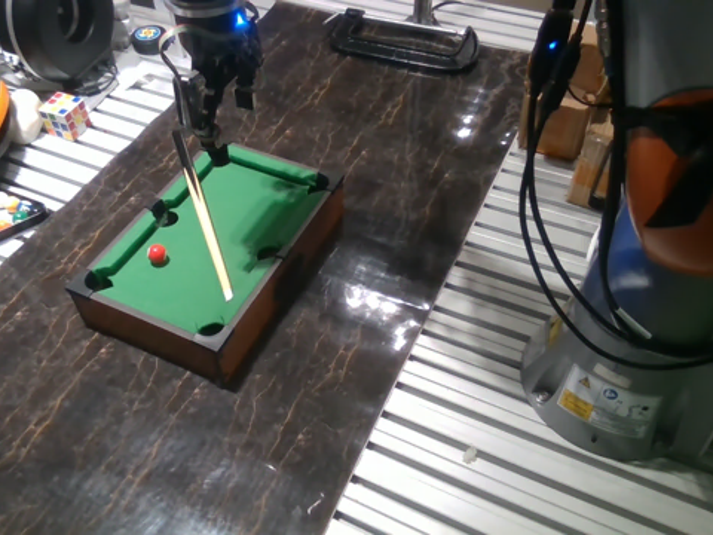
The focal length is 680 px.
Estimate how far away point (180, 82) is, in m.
0.726
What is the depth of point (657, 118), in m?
0.480
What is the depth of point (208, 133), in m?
0.790
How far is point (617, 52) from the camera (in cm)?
50.4
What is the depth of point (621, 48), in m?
0.496
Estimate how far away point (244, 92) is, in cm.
84.7
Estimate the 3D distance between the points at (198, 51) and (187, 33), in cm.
2.1
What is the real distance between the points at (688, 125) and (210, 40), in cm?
46.2
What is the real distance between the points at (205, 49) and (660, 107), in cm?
44.9
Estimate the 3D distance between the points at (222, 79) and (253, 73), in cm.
8.0
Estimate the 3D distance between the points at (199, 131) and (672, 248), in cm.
50.9
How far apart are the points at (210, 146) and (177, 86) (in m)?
0.091
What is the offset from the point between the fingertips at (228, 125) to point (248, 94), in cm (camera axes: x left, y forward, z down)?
-2.5, 0.7, -4.0
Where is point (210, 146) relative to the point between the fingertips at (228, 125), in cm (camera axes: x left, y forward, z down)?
1.6, -3.6, 3.2
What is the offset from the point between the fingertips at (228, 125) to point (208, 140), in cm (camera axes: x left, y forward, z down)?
1.7, -4.3, 2.6
